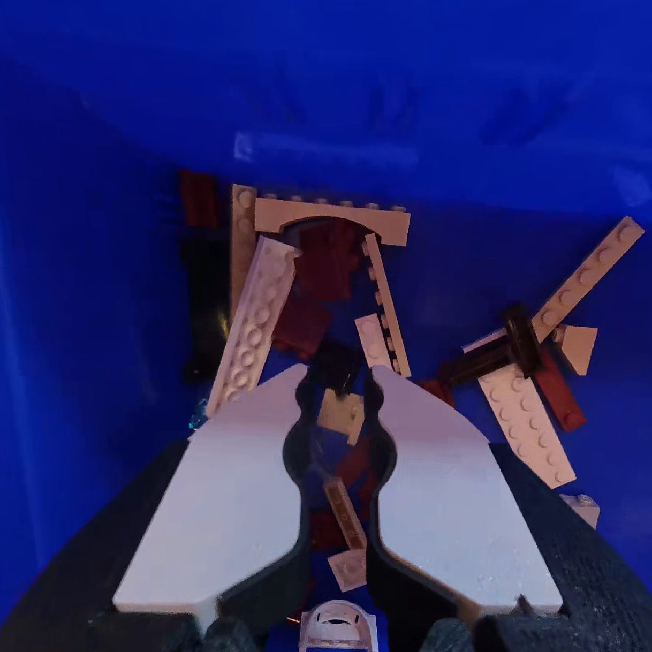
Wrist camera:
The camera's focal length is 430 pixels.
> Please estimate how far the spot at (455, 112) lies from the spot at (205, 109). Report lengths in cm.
That's roughly 5.0cm.
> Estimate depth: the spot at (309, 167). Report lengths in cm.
Estimated at 12.7cm.
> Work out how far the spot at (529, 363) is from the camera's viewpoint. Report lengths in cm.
14.0cm or so.
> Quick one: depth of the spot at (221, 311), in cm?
That's 15.5cm.
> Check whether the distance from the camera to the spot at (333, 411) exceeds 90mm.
Yep
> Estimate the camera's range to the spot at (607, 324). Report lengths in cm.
Close to 14.4cm.
